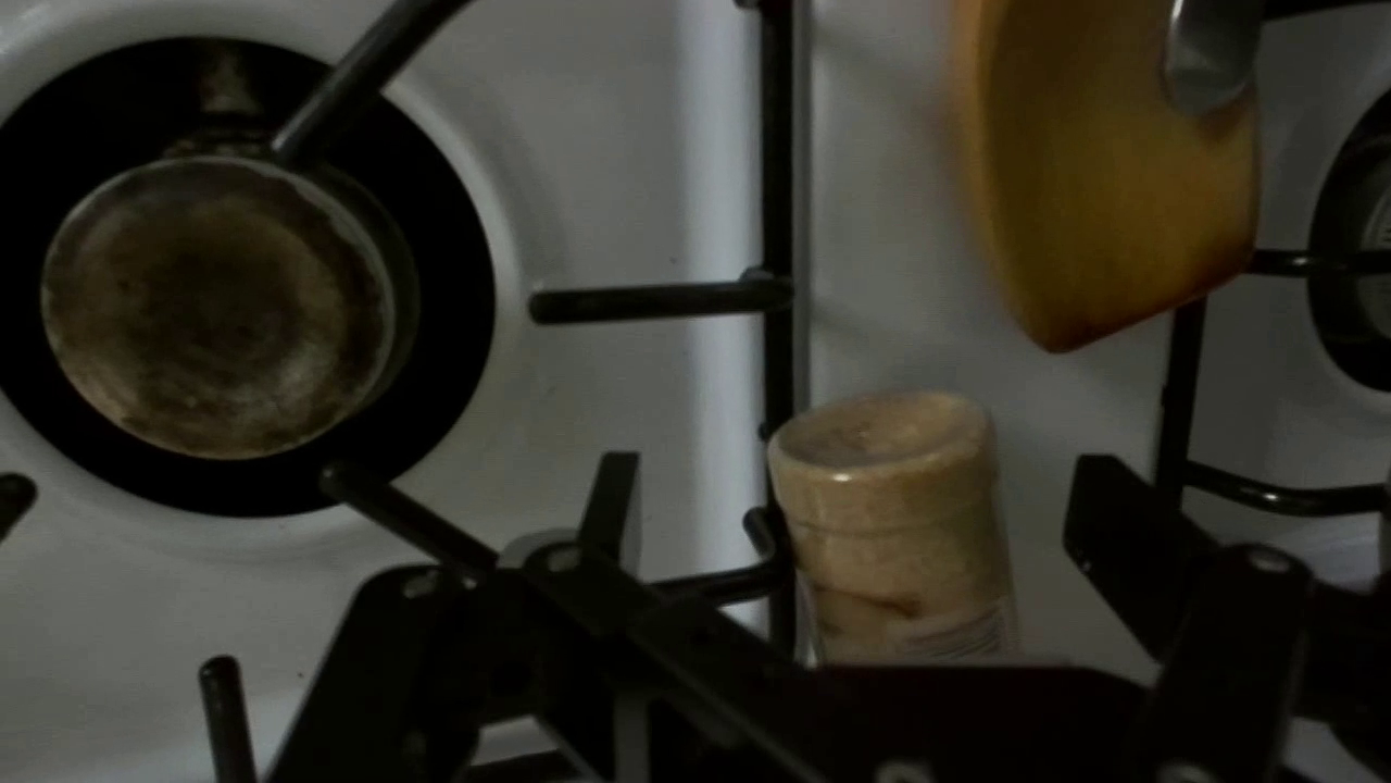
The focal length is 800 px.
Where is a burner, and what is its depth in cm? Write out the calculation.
Pixel: (340, 389)
Edges: (247, 44), (247, 514)
Span in pixels = 514 - 44 = 470 px
Real span ≈ 10.0 cm
Distance = focal length * real span / span in pixels = 800 * 10.0 / 470 = 17.0 cm
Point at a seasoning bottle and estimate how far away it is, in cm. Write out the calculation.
Pixel: (881, 460)
Edges: (793, 542), (997, 517)
Span in pixels = sqrt((997 - 793)^2 + (542 - 517)^2) = 206 px
Real span ≈ 3.8 cm
Distance = focal length * real span / span in pixels = 800 * 3.8 / 206 = 14.8 cm
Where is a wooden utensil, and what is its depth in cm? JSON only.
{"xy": [1108, 181], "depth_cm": 17.3}
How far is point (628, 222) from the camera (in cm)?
18.4
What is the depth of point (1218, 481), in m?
0.21
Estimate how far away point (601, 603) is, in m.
0.10
